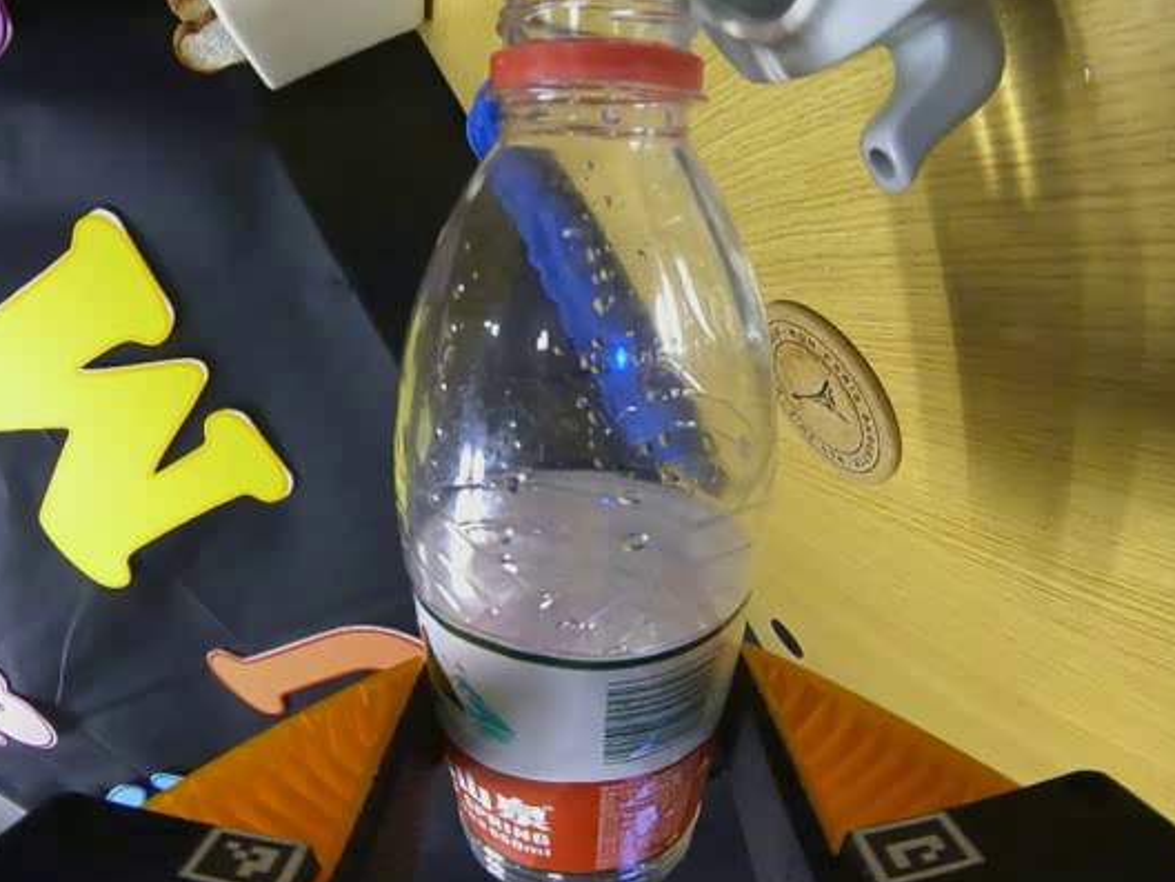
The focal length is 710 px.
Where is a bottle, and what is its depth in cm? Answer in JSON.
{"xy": [585, 436], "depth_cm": 9.0}
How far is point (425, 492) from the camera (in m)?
0.10
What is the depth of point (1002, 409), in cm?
18.2
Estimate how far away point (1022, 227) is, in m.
0.14
